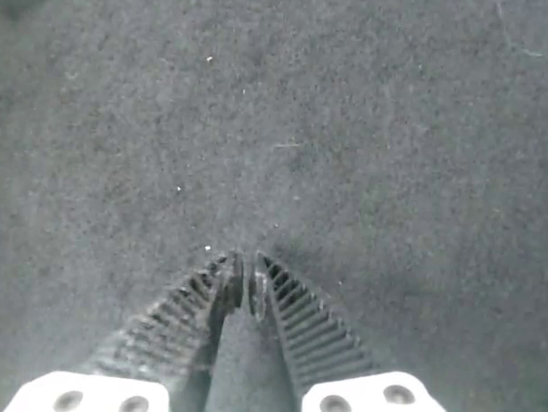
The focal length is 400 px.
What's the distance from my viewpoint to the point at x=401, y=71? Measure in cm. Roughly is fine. 14
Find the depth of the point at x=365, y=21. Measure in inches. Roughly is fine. 5
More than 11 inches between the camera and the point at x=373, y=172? no
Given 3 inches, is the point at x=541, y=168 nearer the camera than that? no
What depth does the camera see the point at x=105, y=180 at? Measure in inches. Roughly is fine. 6
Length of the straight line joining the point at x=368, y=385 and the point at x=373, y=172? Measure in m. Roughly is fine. 0.08
